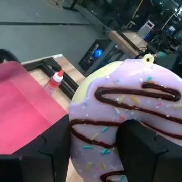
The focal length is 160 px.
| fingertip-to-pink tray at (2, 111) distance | 36.6 cm |
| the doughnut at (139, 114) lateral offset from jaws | 2.2 cm right |
